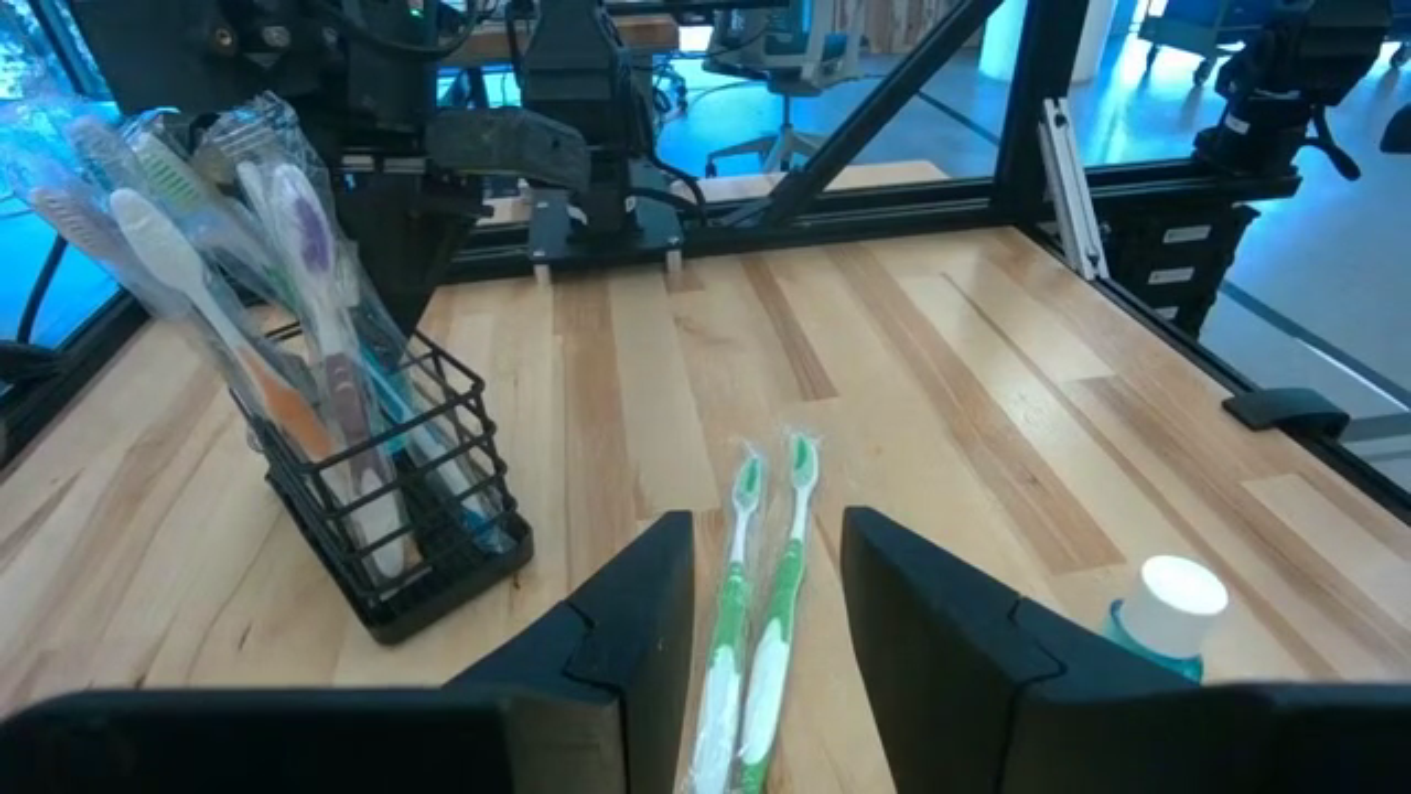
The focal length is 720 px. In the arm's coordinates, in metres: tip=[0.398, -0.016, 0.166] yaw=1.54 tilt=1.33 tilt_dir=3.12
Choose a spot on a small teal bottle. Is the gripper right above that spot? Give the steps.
Small teal bottle: pixel (1162, 618)
Where the gripper would land: below the picture
Gap right in the picture ≈ 0.114 m
Gap up in the picture ≈ 0.054 m
Picture right, in the arm's axes = (cos(yaw), sin(yaw)) = (cos(1.54), sin(1.54)) = (0.031, 1.000)
Picture up, in the arm's axes = (-sin(yaw), cos(yaw)) = (-1.000, 0.031)
Move = gap right × picture right + gap up × picture up = 0.114 × (0.031, 1.000) + 0.054 × (-1.000, 0.031) = (-0.050, 0.116) m
Goal = tip + move = (0.398, -0.016) + (-0.050, 0.116) = (0.348, 0.100) m
Distance to move = √((-0.050)² + 0.116²) = 0.126 m
Lined up (within 0.02 m)? 0.126 ≥ 0.02, so no
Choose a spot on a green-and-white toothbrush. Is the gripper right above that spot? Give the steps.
Green-and-white toothbrush: pixel (777, 640)
Where the gripper would land: below the picture
Gap right in the picture ≈ 0.008 m
Gap up in the picture ≈ 0.105 m
Picture right, in the arm's axes = (cos(yaw), sin(yaw)) = (cos(1.54), sin(1.54)) = (0.031, 1.000)
Picture up, in the arm's axes = (-sin(yaw), cos(yaw)) = (-1.000, 0.031)
Move = gap right × picture right + gap up × picture up = 0.008 × (0.031, 1.000) + 0.105 × (-1.000, 0.031) = (-0.105, 0.011) m
Goal = tip + move = (0.398, -0.016) + (-0.105, 0.011) = (0.293, -0.005) m
Distance to move = √((-0.105)² + 0.011²) = 0.106 m
Lined up (within 0.02 m)? 0.106 ≥ 0.02, so no
